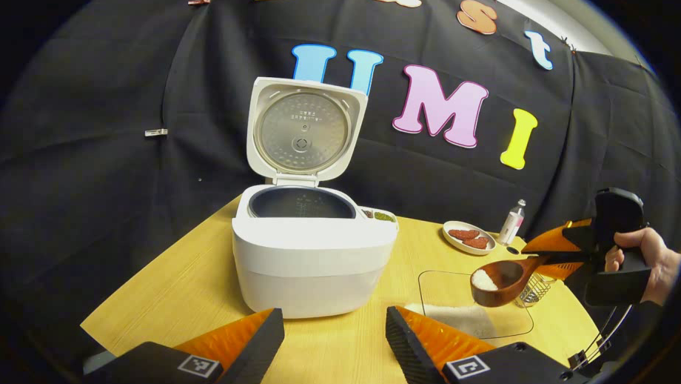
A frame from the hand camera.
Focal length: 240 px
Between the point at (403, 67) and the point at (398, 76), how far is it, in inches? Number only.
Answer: 2.0
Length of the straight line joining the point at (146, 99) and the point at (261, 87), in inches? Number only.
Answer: 23.9
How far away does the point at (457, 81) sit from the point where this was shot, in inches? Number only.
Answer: 28.8
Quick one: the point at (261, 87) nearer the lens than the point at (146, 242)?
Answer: yes
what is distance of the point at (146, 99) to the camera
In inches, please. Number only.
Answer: 23.2
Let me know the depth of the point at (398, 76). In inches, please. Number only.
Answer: 29.1
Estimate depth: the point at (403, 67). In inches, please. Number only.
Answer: 28.6
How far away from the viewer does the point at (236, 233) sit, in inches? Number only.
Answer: 10.7
